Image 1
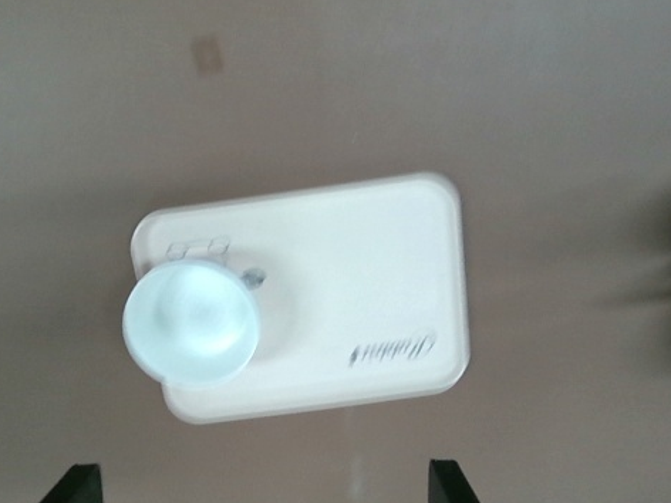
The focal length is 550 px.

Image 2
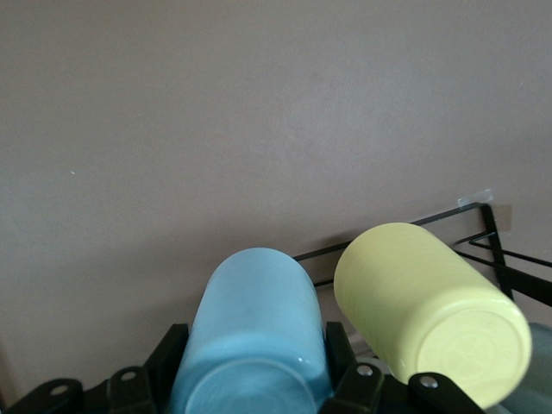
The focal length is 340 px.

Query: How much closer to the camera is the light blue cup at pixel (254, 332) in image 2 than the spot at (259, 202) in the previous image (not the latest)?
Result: 39.7 cm
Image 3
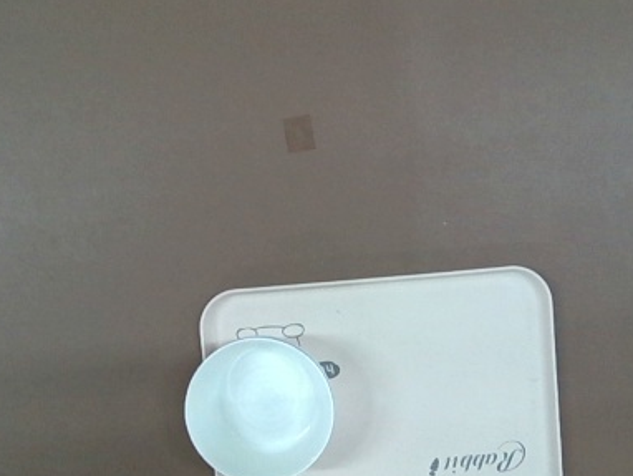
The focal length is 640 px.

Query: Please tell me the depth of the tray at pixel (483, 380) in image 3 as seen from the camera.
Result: 55.1 cm
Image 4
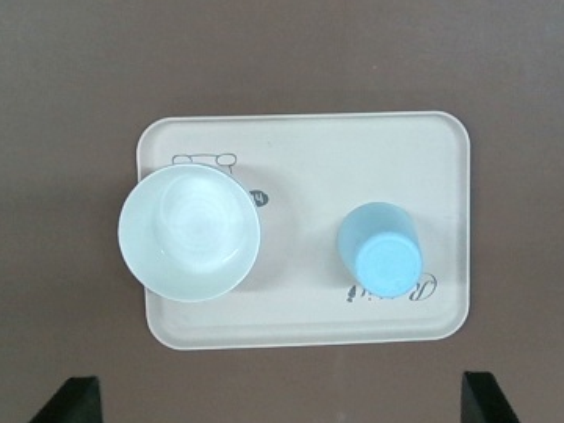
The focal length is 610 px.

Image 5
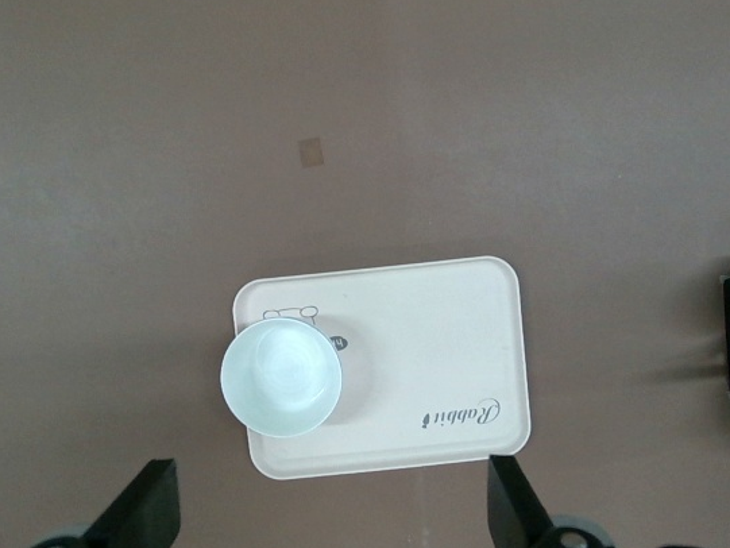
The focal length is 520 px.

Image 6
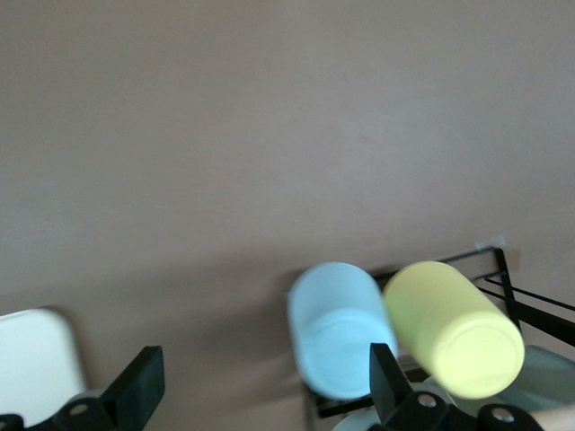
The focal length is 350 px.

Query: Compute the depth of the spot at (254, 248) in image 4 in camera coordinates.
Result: 53.7 cm
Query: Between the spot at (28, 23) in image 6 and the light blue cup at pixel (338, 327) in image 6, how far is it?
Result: 41.7 cm
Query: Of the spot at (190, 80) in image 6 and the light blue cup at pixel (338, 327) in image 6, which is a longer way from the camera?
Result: the spot at (190, 80) in image 6
